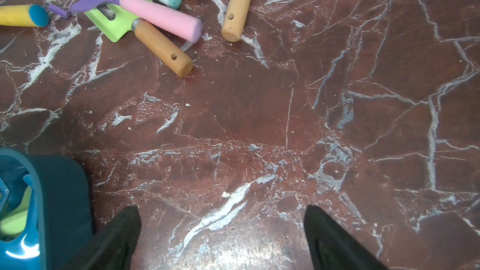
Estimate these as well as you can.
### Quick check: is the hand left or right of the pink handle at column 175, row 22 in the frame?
right

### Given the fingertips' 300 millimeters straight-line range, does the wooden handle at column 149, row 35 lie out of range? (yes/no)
no

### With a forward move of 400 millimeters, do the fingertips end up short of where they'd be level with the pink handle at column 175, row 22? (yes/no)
no

